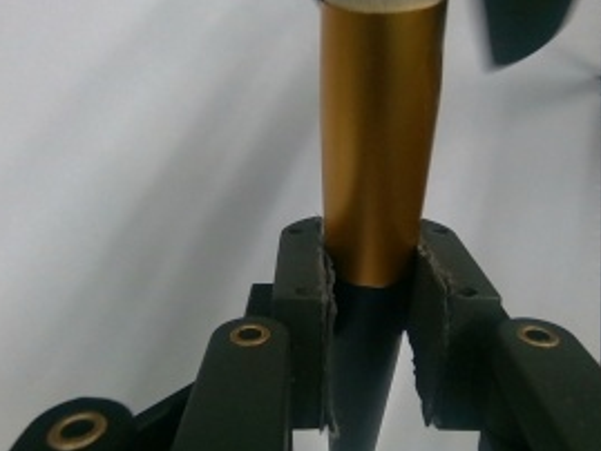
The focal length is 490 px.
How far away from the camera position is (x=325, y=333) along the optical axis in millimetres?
79

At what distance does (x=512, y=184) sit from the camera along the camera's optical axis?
0.254 m

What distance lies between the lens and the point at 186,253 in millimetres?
217

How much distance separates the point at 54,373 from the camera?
0.186 meters

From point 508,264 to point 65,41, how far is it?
269mm

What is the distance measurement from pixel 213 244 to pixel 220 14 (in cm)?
16.5

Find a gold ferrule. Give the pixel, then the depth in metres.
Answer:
(380, 128), 0.075 metres

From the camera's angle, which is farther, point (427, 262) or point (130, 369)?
point (130, 369)

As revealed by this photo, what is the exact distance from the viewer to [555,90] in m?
0.296

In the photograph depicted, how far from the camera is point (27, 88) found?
10.25 inches

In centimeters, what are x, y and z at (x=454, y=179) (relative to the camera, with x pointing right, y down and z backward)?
(8.1, -2.4, -25.2)

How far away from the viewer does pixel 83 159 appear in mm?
239

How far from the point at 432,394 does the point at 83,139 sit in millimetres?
221

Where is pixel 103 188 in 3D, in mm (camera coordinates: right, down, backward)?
(-92, -17, -231)

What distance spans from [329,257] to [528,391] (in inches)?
1.68

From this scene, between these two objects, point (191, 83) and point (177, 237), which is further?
point (191, 83)

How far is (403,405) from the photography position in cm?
19.1

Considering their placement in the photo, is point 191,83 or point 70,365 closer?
point 70,365
